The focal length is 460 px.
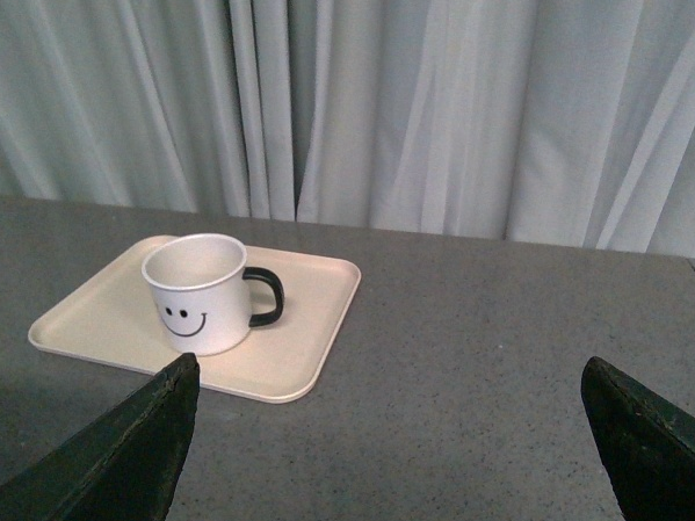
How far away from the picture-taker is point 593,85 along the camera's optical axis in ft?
1.583

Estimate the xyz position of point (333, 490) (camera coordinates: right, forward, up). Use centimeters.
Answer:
(-1.0, 32.9, -16.5)

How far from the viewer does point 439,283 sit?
556mm

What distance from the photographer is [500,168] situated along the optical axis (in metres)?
0.601

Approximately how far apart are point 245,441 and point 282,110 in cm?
40.5

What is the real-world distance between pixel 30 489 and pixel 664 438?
0.096 metres

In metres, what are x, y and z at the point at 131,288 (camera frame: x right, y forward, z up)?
(-0.258, 0.552, -0.033)

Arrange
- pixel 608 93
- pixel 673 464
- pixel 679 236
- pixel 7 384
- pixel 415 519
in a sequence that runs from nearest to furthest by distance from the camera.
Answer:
pixel 673 464, pixel 415 519, pixel 7 384, pixel 608 93, pixel 679 236

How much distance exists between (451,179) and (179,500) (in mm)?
470

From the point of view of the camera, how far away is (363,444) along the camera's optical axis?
36.1 cm

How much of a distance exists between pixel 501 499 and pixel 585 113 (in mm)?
406

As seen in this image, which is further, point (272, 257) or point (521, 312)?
point (272, 257)

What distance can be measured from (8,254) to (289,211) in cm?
38.6

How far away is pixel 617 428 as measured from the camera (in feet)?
0.281

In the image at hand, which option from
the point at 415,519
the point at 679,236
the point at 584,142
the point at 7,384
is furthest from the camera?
the point at 679,236

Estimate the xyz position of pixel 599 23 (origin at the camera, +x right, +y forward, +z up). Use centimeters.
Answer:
(25.0, 45.4, 23.5)

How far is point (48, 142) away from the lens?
0.743 metres

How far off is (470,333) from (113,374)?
35.1 centimetres

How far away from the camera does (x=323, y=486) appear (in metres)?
0.331

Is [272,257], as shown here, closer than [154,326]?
No

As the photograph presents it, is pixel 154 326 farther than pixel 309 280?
No

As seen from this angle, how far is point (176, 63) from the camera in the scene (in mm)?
614

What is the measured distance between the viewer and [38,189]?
2.537 feet
